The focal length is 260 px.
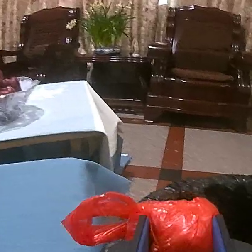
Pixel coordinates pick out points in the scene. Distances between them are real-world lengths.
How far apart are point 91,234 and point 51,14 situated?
2.80 m

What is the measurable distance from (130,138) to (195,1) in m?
1.58

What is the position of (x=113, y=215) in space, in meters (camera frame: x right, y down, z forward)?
(-0.008, 0.048, 0.135)

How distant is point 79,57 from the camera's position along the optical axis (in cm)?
220.0

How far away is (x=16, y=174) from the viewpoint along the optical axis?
1.320ft

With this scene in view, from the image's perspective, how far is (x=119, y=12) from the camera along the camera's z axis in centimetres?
199.2

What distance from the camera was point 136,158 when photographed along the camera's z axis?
146.3cm

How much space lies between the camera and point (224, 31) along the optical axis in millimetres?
2155

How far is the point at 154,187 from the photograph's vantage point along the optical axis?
118.9 cm

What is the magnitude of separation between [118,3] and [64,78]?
3.098 ft

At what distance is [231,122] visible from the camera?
1879 millimetres

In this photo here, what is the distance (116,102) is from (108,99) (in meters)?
0.09

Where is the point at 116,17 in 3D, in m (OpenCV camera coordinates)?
(-0.110, -0.904, 1.999)

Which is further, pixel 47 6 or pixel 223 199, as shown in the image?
pixel 47 6

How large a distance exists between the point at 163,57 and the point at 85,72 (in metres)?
0.76

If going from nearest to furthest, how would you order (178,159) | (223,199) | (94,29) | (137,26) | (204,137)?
(223,199)
(178,159)
(204,137)
(94,29)
(137,26)

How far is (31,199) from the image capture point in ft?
1.12

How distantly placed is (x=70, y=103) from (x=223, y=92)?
133.7 cm

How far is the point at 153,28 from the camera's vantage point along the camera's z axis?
2452 millimetres

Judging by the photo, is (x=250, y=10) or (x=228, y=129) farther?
(x=250, y=10)

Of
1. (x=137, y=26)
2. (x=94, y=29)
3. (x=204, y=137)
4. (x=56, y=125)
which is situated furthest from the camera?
(x=137, y=26)

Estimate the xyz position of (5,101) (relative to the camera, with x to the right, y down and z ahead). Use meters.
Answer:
(-0.313, -0.070, 0.609)

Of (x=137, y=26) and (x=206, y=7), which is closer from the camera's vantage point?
(x=206, y=7)
